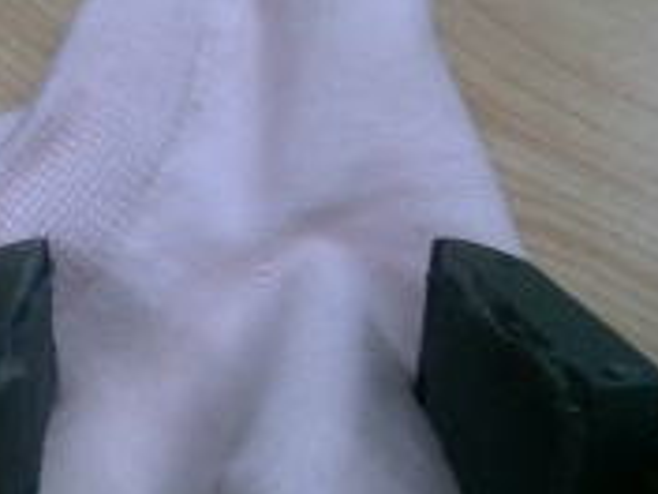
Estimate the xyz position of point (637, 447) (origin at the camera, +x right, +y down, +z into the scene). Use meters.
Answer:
(0.024, 0.016, 0.069)

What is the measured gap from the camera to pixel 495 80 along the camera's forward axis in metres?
0.14

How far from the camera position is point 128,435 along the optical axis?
8.6cm

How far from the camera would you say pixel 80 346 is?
88 mm

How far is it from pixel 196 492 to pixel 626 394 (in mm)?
42

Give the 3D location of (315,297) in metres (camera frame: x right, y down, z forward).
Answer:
(-0.002, 0.006, 0.092)

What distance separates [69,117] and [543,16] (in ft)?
0.30

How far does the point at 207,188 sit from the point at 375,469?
3.7 cm

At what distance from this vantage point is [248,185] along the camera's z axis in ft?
0.32

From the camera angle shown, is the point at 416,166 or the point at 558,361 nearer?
the point at 558,361

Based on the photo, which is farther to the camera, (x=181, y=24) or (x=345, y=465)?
(x=181, y=24)

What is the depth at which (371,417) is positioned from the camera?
88 millimetres

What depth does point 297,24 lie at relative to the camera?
104 millimetres

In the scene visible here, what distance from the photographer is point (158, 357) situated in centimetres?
8.9

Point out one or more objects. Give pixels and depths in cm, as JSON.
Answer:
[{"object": "sock", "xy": [244, 263], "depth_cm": 9.4}]

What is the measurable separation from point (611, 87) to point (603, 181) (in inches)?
0.73

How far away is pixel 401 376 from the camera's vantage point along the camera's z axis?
0.304 feet
